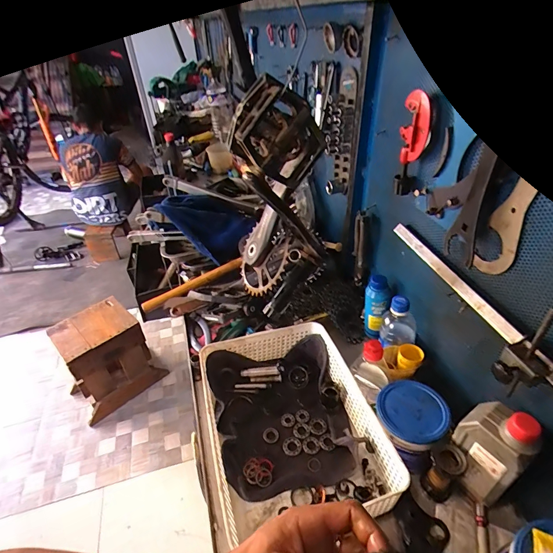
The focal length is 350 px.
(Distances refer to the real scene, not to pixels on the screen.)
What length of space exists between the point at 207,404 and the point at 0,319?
2.108 metres

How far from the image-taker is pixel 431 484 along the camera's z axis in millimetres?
511

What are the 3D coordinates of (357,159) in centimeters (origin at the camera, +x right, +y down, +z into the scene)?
(16.6, -24.0, 71.4)

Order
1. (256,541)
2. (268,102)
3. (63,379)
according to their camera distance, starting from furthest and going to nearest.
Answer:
(63,379) → (268,102) → (256,541)

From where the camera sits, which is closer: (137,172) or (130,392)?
(130,392)

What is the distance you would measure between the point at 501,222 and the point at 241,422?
1.625 feet

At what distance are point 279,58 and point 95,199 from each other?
1772mm

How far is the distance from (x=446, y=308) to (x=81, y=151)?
7.598 feet

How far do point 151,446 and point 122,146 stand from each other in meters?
1.837

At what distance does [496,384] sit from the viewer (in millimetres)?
464

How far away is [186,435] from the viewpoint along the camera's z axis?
1.478m

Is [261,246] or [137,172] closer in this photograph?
[261,246]

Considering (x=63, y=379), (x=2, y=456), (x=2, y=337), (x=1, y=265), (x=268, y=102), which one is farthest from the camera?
(x=1, y=265)

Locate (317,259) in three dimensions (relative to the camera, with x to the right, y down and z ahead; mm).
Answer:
(64, -26, 546)

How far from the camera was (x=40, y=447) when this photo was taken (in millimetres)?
1476

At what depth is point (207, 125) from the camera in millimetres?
2111

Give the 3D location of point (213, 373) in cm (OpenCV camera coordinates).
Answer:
(-11.9, 18.2, 65.5)

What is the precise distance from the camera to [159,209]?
34.58 inches

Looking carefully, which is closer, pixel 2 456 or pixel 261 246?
pixel 261 246

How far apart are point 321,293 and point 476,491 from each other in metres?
0.440

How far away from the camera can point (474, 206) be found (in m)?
0.429

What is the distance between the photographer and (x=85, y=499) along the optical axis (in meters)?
1.297

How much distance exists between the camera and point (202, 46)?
89.91 inches
